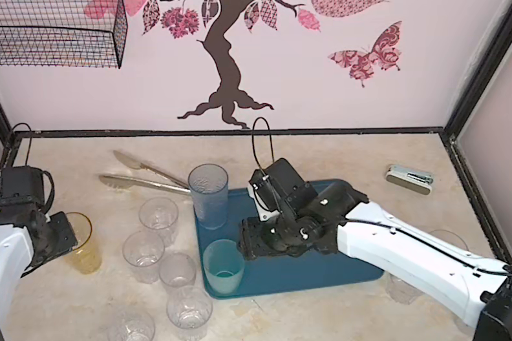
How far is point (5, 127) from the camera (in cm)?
120.2
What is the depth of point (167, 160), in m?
1.185
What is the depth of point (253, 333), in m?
0.901
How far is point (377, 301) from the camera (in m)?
0.937
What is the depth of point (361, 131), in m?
1.240
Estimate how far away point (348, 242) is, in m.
0.578
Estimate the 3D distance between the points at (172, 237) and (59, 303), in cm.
26.3
